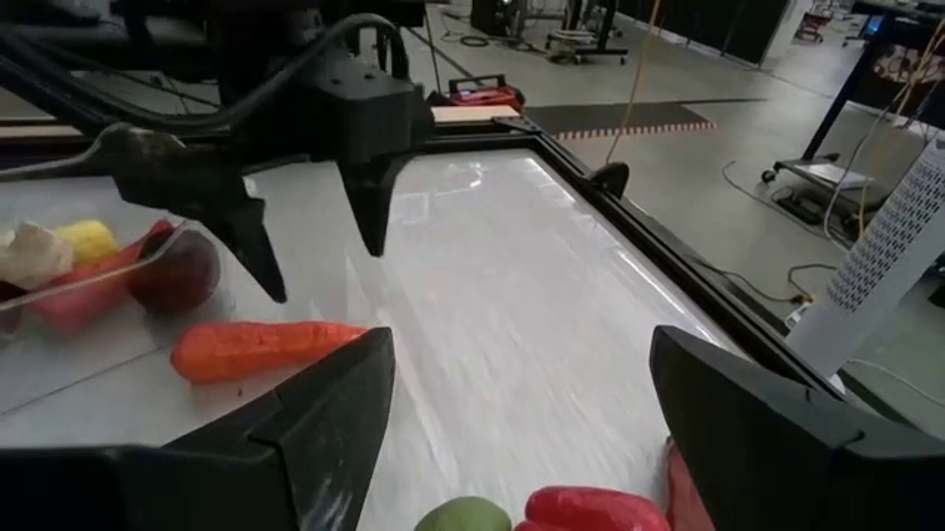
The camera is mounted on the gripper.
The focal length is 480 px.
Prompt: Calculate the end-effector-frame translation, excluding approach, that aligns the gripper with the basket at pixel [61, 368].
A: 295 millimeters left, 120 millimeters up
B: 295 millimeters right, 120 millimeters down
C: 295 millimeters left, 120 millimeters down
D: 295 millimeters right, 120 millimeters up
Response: C

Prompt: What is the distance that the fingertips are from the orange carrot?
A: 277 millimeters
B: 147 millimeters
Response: A

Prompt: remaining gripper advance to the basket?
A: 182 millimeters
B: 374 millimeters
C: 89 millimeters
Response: A

